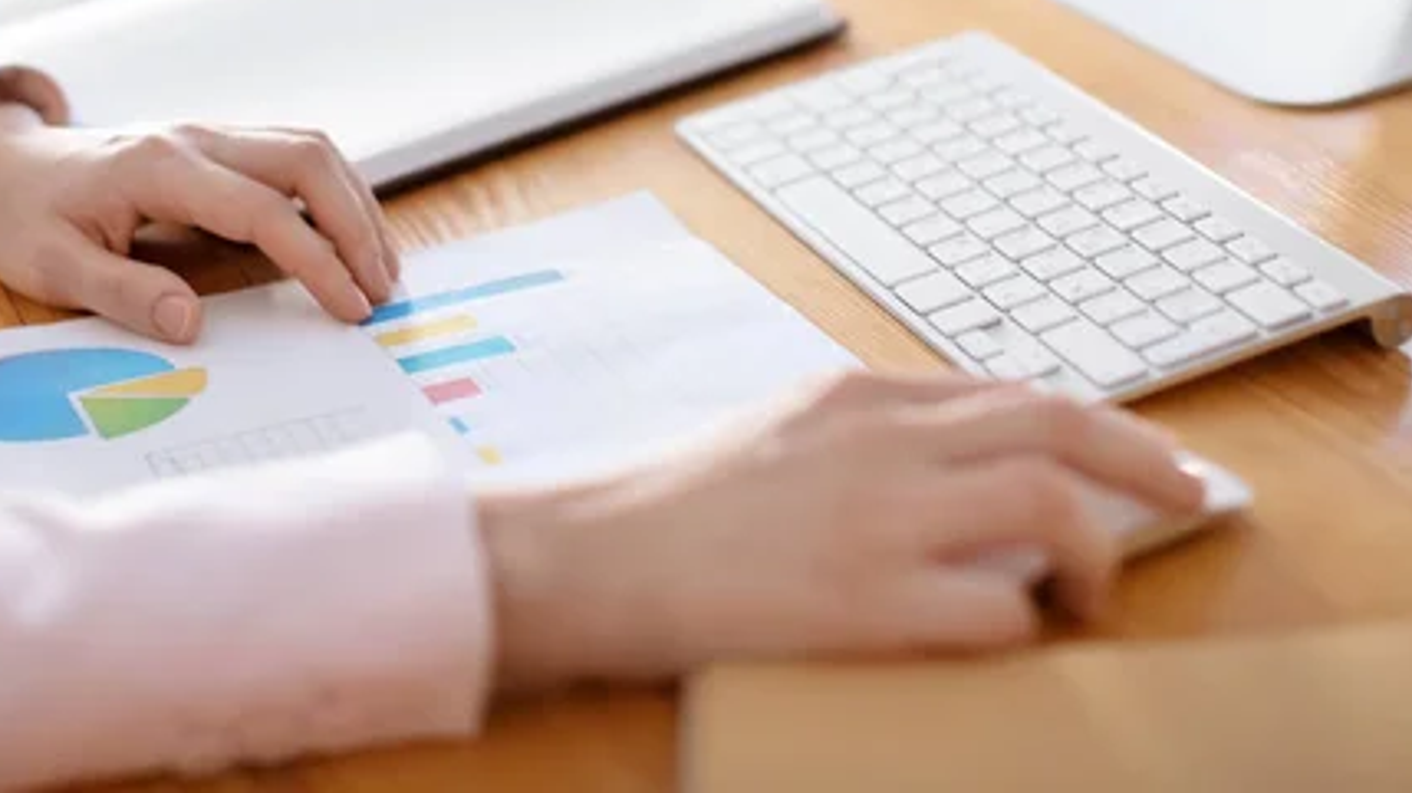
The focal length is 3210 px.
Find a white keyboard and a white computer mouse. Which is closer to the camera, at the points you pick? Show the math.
White keyboard: pixel (1035, 225), depth: about 108.1 cm
White computer mouse: pixel (1143, 518), depth: about 93.3 cm
Depths: 93.3 < 108.1
Answer: white computer mouse
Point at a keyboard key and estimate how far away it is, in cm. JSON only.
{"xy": [857, 231], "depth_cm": 110.2}
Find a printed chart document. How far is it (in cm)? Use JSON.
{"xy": [320, 383], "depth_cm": 103.7}
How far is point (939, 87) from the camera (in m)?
1.182
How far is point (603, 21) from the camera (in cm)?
126.5
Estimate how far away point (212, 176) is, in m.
1.101
